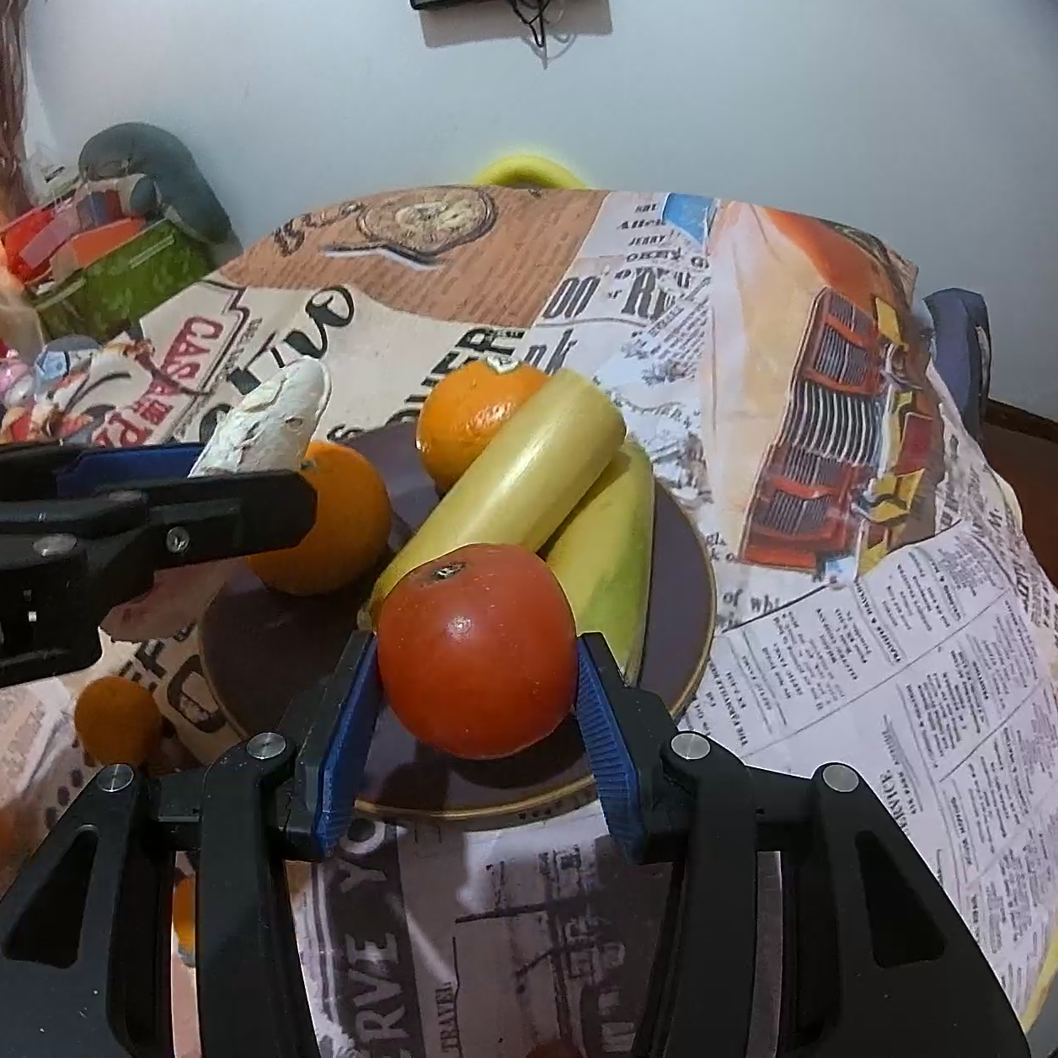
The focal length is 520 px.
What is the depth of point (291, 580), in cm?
18.4
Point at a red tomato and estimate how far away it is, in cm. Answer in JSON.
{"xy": [476, 633], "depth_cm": 9.8}
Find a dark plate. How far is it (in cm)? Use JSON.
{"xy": [269, 645], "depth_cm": 17.8}
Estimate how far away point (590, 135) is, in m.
0.892
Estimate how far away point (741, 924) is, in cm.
4.0
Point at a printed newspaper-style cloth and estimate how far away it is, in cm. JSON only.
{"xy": [892, 630], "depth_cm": 14.9}
